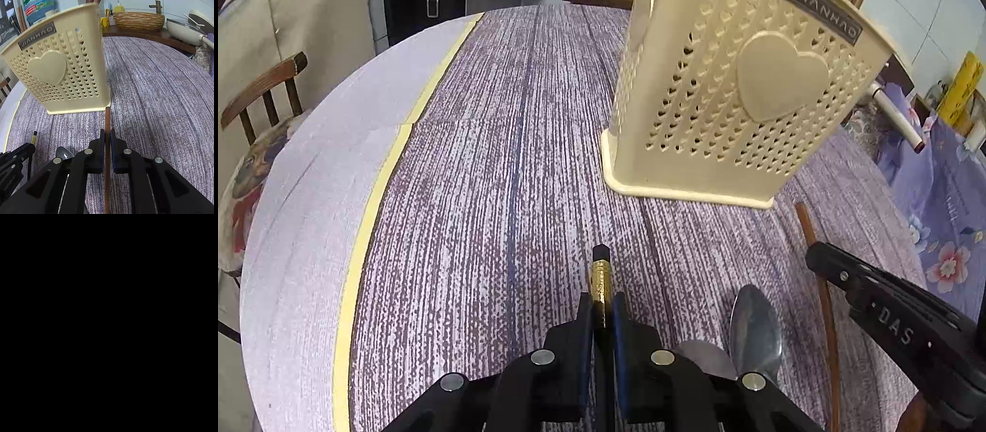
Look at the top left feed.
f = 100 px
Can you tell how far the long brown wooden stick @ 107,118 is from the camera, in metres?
0.136 metres.
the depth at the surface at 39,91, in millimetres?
132 millimetres.
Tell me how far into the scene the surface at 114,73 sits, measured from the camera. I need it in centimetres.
23.0 centimetres.
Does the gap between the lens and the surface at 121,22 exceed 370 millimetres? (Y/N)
Y.
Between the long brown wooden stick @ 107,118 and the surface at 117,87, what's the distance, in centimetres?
8.9 centimetres.
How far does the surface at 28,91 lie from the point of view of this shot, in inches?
9.9 inches.
